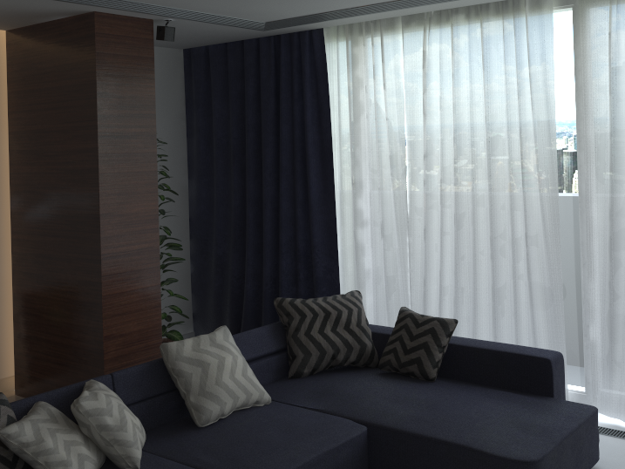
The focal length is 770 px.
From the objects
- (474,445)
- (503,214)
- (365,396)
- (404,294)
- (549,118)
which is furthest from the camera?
(404,294)

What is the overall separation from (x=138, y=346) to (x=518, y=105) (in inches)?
113

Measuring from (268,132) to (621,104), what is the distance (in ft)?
8.98

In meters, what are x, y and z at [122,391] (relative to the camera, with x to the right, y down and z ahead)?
(-0.91, 0.75, 3.87)

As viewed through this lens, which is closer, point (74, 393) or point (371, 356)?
point (74, 393)

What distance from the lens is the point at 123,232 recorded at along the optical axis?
4.99 metres

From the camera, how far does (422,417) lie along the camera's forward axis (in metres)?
3.91

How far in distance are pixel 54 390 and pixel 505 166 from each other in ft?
9.74

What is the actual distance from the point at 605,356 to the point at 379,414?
152cm

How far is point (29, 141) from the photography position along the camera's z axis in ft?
17.3

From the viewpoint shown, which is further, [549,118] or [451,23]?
[451,23]

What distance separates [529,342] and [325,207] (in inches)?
70.0

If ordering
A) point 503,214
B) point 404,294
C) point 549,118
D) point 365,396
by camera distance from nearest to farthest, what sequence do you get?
point 365,396 → point 549,118 → point 503,214 → point 404,294

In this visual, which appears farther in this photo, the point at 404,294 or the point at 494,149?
the point at 404,294

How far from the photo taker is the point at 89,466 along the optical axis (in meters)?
3.28

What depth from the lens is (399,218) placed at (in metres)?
5.46

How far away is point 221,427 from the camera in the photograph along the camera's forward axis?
153 inches

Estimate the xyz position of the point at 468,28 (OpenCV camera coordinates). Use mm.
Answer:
(1031, -1356, 4933)

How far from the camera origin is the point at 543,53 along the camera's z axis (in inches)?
182

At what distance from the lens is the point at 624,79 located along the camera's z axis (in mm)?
4325

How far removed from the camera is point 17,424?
3208 millimetres

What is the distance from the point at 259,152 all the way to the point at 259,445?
302cm

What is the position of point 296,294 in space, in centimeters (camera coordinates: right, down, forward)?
(-12, 46, 610)
